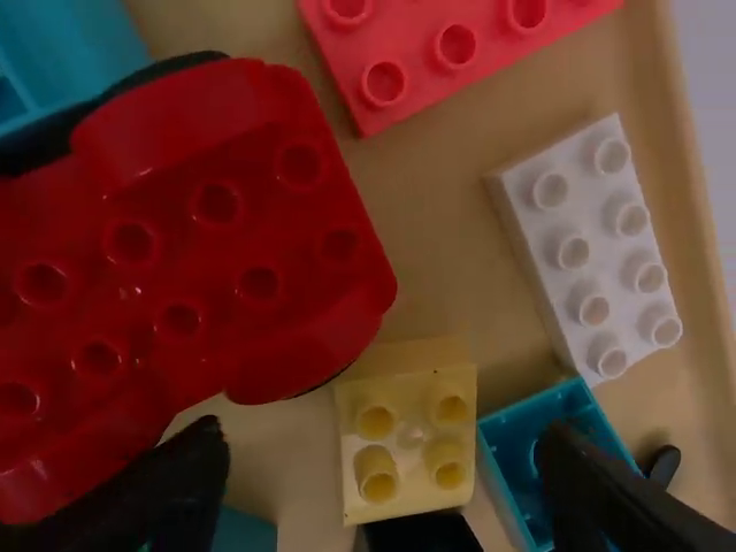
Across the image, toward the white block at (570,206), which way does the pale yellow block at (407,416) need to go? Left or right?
right

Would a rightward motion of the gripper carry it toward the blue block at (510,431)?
yes

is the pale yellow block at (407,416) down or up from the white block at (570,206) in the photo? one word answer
down

